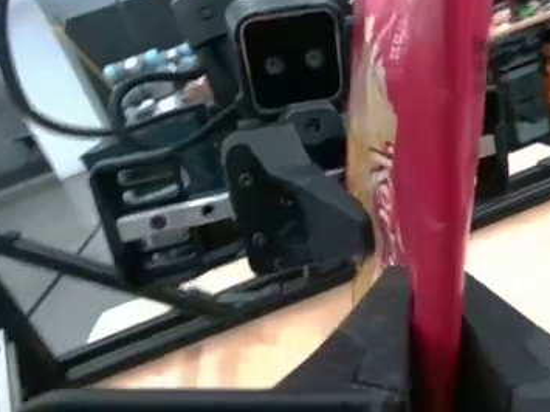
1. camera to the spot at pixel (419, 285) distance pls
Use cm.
8.2 cm or so.
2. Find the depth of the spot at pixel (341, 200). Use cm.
Estimated at 15.3 cm.
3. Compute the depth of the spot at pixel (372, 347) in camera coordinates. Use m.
Looks like 0.067 m.
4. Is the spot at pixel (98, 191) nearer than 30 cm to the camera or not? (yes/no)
Yes.
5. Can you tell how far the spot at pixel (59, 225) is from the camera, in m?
3.948 m.
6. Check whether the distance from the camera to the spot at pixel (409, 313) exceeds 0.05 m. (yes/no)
Yes.
